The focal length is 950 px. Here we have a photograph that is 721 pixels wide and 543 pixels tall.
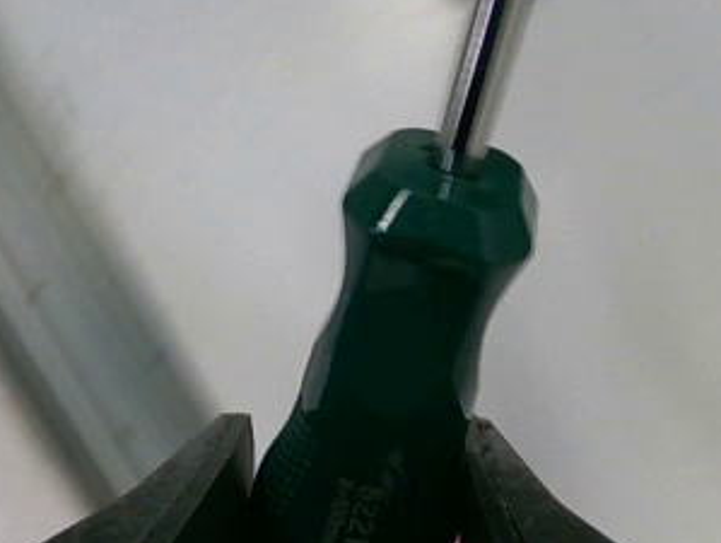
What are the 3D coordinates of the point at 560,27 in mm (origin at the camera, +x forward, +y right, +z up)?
(296, 62, 76)

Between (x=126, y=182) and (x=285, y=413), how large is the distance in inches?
3.71

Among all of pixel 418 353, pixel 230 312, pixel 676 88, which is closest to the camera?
pixel 418 353

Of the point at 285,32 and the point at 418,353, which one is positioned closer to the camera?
the point at 418,353

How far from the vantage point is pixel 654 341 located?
31.0 centimetres

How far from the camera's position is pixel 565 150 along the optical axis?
302 millimetres

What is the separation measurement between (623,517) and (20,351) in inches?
8.56

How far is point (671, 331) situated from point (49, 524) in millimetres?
225

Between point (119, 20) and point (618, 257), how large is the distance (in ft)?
0.583

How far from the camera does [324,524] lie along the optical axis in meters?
0.124

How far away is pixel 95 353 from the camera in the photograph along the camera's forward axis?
33.0 cm

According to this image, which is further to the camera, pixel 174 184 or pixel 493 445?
pixel 174 184

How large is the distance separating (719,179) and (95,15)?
0.206 m

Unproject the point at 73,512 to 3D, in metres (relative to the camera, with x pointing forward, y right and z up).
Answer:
(0.333, -0.101, -0.085)

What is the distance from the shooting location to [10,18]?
0.312 meters

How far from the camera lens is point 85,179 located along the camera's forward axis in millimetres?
318

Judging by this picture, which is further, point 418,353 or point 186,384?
point 186,384

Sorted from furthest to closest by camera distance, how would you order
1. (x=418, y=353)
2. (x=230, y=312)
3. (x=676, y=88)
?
1. (x=230, y=312)
2. (x=676, y=88)
3. (x=418, y=353)

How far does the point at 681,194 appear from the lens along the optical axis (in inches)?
11.87

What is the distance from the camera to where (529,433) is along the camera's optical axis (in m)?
0.319

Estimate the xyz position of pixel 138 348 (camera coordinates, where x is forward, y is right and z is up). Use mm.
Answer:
(328, -76, -27)

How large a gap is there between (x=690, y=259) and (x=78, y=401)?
21.5cm

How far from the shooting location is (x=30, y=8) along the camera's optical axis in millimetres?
310
